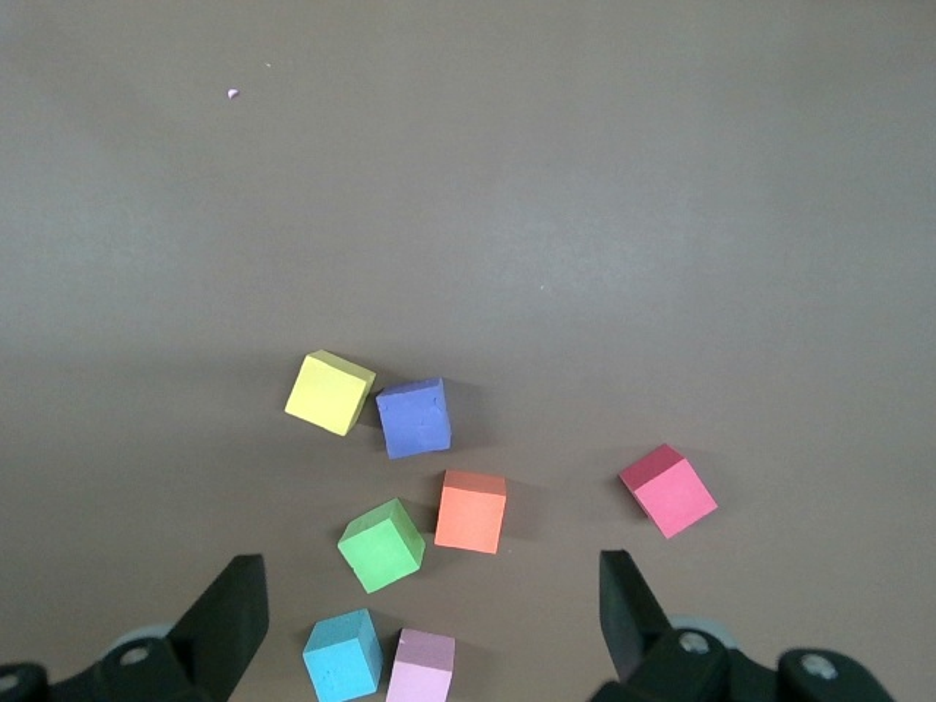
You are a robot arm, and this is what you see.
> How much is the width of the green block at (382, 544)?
7.2 cm
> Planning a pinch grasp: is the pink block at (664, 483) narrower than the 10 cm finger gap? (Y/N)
Y
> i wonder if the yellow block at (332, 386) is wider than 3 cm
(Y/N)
Y
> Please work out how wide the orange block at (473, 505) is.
5.9 cm
